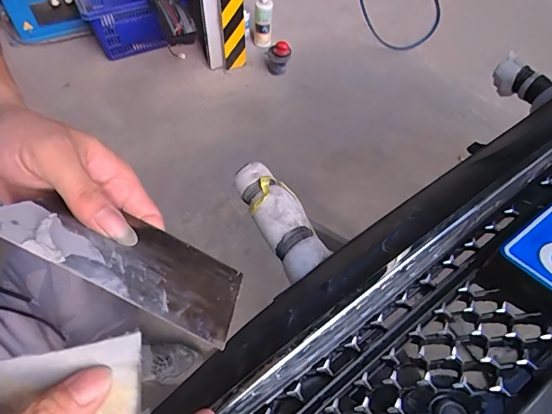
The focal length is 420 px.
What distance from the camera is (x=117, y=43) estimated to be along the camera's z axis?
1590 mm

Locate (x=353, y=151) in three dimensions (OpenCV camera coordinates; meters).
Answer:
(0.274, -0.195, 1.490)

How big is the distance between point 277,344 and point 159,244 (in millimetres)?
194

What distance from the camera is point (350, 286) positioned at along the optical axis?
1.390 ft

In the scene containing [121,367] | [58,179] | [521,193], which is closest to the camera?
[121,367]

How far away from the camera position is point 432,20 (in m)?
1.462

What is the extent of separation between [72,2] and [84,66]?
0.235 metres

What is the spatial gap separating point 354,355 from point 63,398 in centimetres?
29.3

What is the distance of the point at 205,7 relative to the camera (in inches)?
55.41

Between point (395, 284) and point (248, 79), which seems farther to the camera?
point (248, 79)

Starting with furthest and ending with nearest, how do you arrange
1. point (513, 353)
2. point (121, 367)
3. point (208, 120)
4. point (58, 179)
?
1. point (208, 120)
2. point (513, 353)
3. point (58, 179)
4. point (121, 367)

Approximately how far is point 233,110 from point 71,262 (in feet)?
4.433

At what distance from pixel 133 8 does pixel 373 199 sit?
44.62 inches

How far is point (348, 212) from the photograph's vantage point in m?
1.483

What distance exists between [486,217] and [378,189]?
3.305ft

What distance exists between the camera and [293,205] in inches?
21.92

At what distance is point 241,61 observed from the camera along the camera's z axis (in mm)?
1590

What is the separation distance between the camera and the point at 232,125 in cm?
146.0

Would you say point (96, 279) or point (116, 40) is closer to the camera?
point (96, 279)

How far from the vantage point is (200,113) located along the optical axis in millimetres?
1522

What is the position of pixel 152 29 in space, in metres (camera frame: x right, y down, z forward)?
(-0.483, -0.694, 1.632)

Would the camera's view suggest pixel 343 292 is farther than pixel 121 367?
Yes

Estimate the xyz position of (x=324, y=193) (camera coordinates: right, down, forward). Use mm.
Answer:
(168, -48, 1470)
